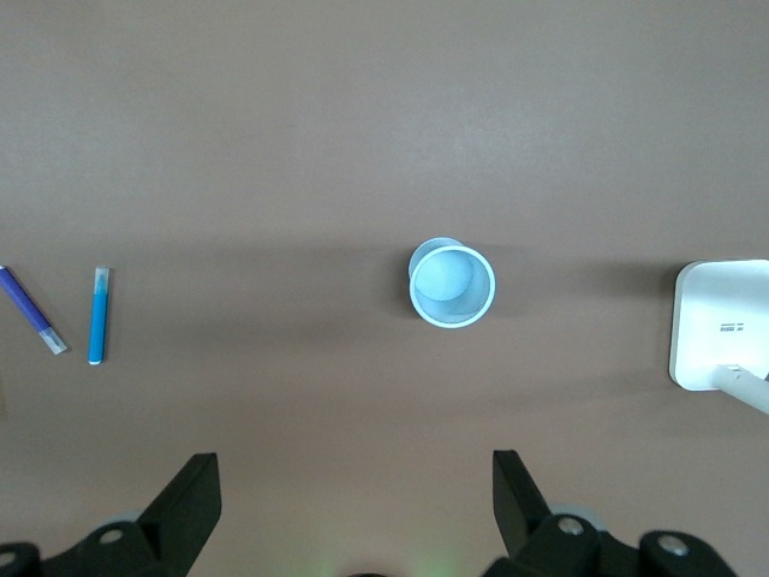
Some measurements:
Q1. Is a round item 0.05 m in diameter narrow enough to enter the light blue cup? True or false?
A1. true

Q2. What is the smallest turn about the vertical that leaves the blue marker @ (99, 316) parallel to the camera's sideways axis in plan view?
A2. about 80°

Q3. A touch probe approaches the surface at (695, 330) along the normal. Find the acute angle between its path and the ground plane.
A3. about 89°

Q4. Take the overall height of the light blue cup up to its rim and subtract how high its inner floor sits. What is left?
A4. about 0.09 m

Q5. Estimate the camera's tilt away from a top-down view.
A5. about 13°

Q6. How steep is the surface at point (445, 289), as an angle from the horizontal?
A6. about 2°

